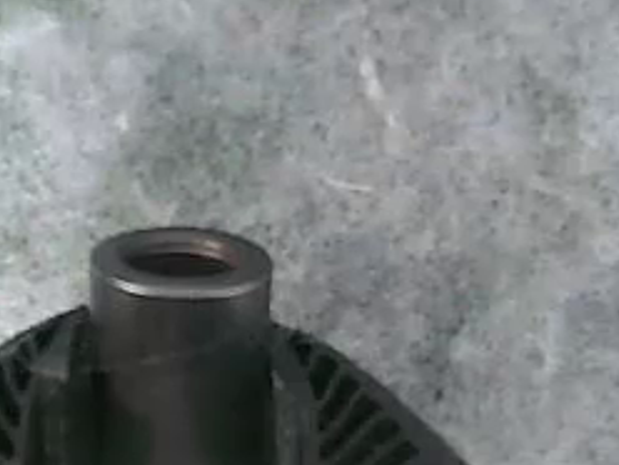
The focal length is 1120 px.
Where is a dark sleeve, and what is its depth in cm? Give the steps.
Location: (175, 308)
Endpoints: (103, 416), (273, 416)
Size in pixels = 273 - 103 = 170 px
Actual size ≈ 1.7 cm
Depth = focal length · actual size / size in pixels = 1120 · 1.7 / 170 = 11.2 cm
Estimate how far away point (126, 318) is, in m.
0.109
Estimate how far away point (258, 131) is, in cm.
12.9
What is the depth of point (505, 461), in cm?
13.4
